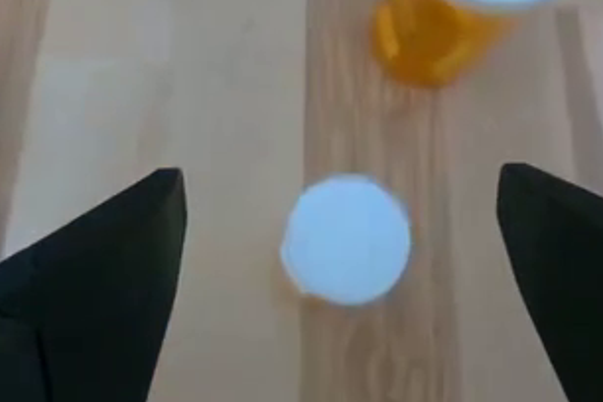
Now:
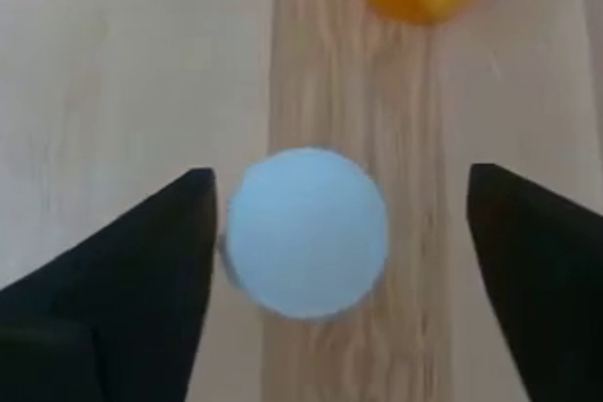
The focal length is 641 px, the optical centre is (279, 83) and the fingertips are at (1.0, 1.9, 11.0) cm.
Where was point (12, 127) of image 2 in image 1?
[94, 169]
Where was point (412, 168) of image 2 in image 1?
[423, 204]
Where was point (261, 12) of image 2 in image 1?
[296, 77]
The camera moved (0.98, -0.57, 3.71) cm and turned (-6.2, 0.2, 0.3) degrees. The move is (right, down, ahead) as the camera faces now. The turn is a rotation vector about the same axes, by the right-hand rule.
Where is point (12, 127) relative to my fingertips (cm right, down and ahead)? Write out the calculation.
Match in image 1: (94, 169)
Lens distortion: small
Without the rotation = (94, 169) rotated by (6.2, -0.2, -0.3) degrees = (93, 100)
Disparity in x = 93 − 12 = 81 px
Pixels from centre = 93 − 279 = -186 px
Depth = (focal length × move right − pixels from centre × move ahead) ÷ disparity = (641 × 0.98 − (-186) × 3.71) ÷ 81 = (628.18 − (-690.06)) ÷ 81 = 1318.24 ÷ 81 = 16.3 cm
Right of the camera = (x − centre x) × depth ÷ focal length = (12 − 279) × 16.3 ÷ 641 = -6.8 cm
Down from the camera = (y − centre y) × depth ÷ focal length = (127 − 83) × 16.3 ÷ 641 = 1.1 cm
From the fingertips = (right, down, depth) − fingertips = (-6.8, 1.1, 16.3) − (1.0, 1.9, 11.0) = (-7.8, -0.8, 5.3) cm
Between the fingers? no
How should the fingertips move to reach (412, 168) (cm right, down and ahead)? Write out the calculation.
Match in image 1: (423, 204)
Lens distortion: small
Without the rotation = (423, 204) rotated by (6.2, -0.2, -0.3) degrees = (419, 133)
Disparity in y = 133 − 168 = -35 px
Pixels from centre = 133 − 83 = 50 px
Depth = (focal length × move down − pixels from centre × move ahead) ÷ disparity = (641 × (-0.57) − 50 × 3.71) ÷ (-35) = (-365.37 − 185.5) ÷ (-35) = -550.87 ÷ (-35) = 15.7 cm
Right of the camera = (x − centre x) × depth ÷ focal length = (412 − 279) × 15.7 ÷ 641 = 3.3 cm
Down from the camera = (y − centre y) × depth ÷ focal length = (168 − 83) × 15.7 ÷ 641 = 2.1 cm
From the fingertips = (right, down, depth) − fingertips = (3.3, 2.1, 15.7) − (1.0, 1.9, 11.0) = (2.3, 0.2, 4.7) cm
Between the fingers? no
